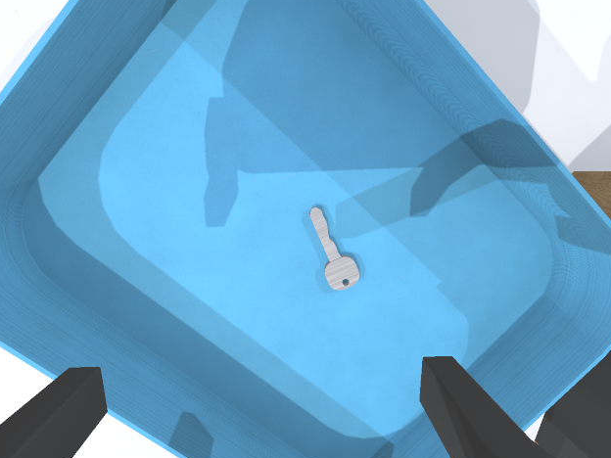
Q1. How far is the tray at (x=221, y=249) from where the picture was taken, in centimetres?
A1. 16.9 cm.

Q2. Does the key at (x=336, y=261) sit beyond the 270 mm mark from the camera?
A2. No.

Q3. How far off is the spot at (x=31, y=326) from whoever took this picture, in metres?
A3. 0.138 m.

